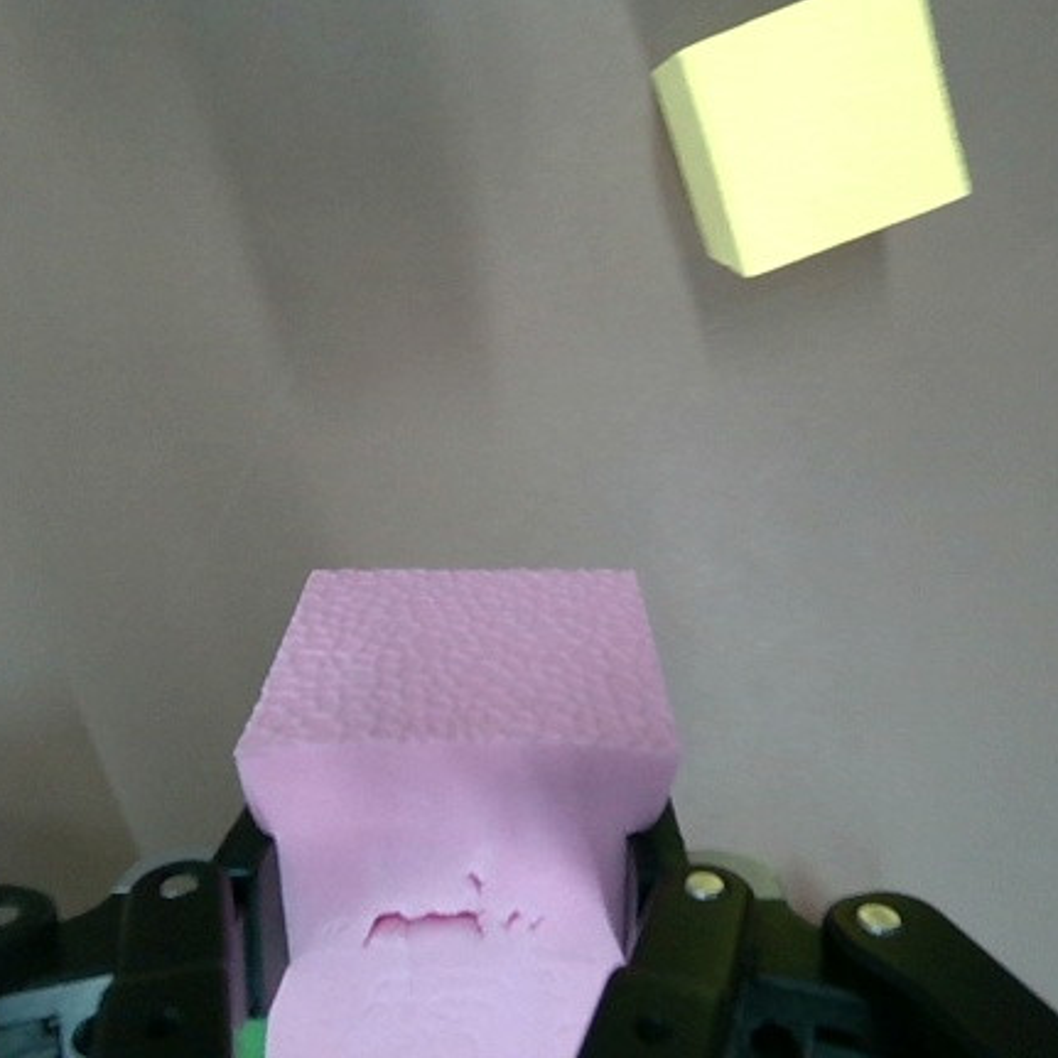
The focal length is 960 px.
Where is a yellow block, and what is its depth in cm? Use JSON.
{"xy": [808, 119], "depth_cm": 24.0}
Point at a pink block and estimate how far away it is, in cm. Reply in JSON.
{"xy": [455, 752], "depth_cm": 13.9}
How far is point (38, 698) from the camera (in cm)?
36.6
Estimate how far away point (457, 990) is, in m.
0.152
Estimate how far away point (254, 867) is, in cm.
12.3
